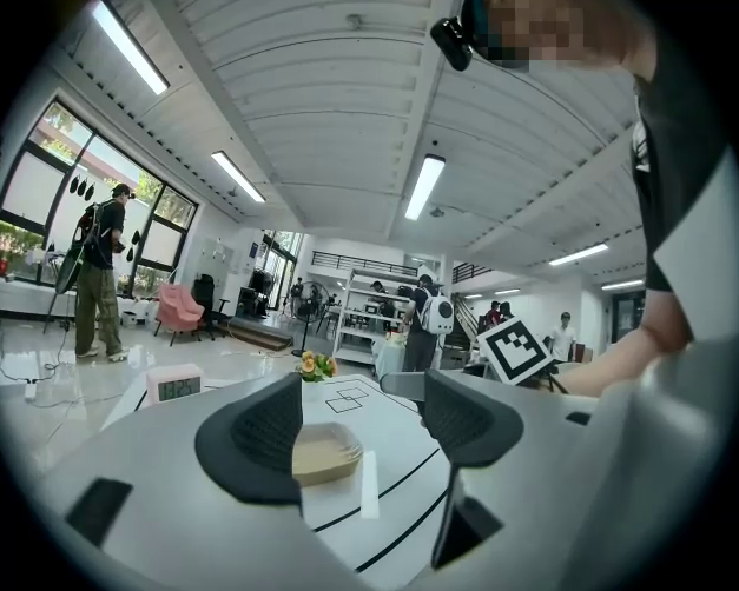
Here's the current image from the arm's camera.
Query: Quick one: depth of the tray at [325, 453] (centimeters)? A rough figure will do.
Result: 23 cm
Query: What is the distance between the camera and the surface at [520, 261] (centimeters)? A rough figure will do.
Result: 356 cm
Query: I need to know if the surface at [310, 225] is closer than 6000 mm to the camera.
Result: yes
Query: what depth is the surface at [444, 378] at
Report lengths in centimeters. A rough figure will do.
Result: 8 cm
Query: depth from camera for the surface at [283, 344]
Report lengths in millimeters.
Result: 3057 mm
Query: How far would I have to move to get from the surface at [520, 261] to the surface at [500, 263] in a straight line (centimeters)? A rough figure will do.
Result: 56 cm
